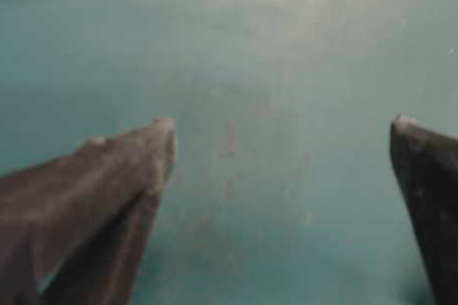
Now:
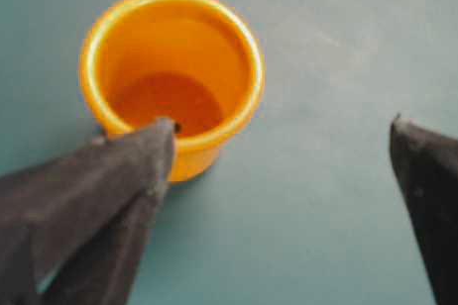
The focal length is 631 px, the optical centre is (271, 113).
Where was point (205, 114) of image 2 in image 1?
out of view
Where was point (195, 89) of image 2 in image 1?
out of view
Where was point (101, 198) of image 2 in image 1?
on the gripper
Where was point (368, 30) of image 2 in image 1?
out of view
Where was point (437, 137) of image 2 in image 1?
on the gripper
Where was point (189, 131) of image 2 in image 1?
out of view
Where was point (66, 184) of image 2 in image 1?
on the gripper
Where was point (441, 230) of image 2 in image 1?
on the gripper
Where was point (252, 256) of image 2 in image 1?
out of view
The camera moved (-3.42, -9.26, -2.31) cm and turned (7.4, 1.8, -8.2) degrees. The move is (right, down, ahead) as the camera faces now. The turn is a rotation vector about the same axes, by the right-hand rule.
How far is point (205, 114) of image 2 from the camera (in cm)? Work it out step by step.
Match in image 1: out of view, so can't triangulate
Depth by eye ~ 25.6 cm
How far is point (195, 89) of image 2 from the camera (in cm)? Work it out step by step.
Match in image 1: out of view, so can't triangulate
Depth by eye ~ 26.0 cm
